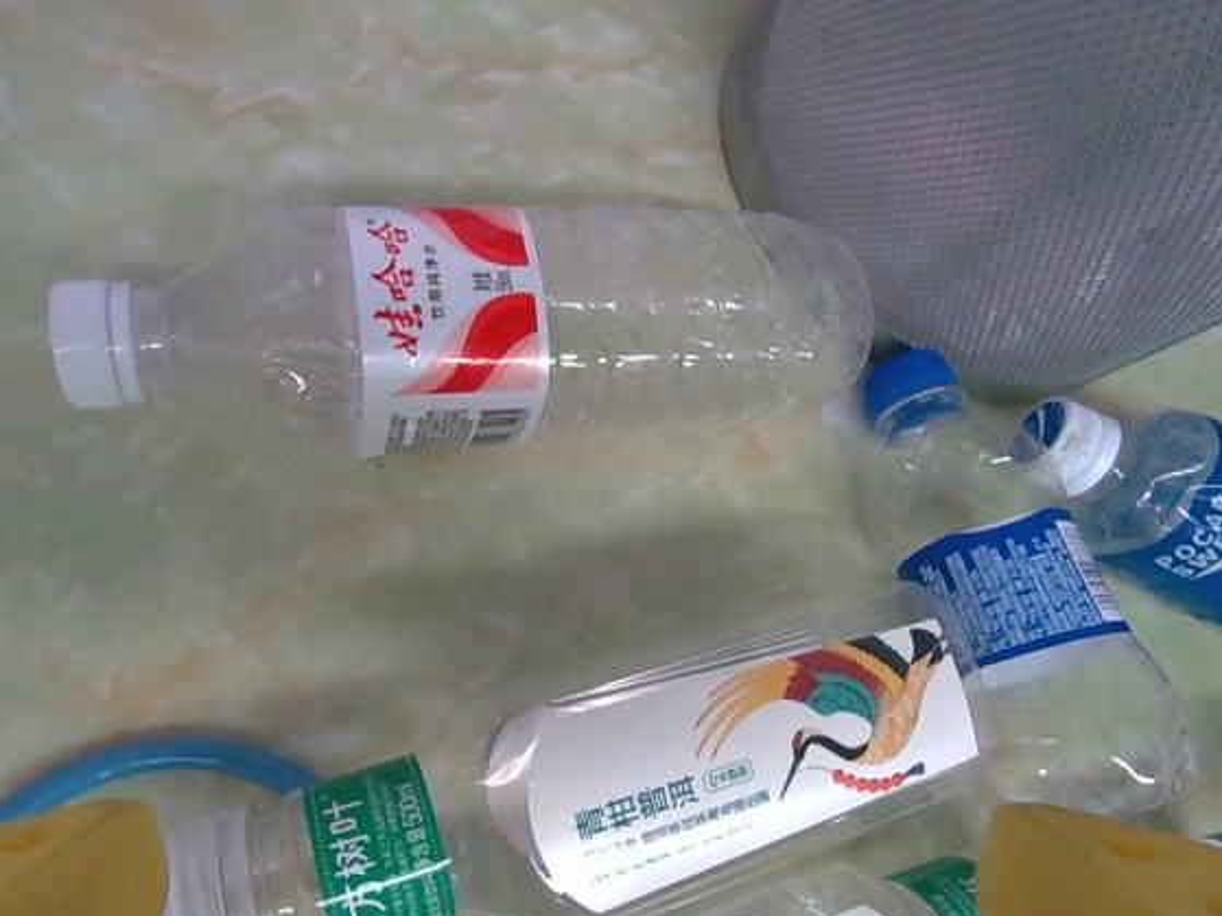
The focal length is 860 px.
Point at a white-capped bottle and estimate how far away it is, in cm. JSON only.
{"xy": [425, 326], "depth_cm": 21.3}
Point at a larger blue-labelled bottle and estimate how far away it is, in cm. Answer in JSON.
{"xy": [1164, 486], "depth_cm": 28.5}
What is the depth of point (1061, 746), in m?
0.244
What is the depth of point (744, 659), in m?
0.210
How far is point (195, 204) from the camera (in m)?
0.271
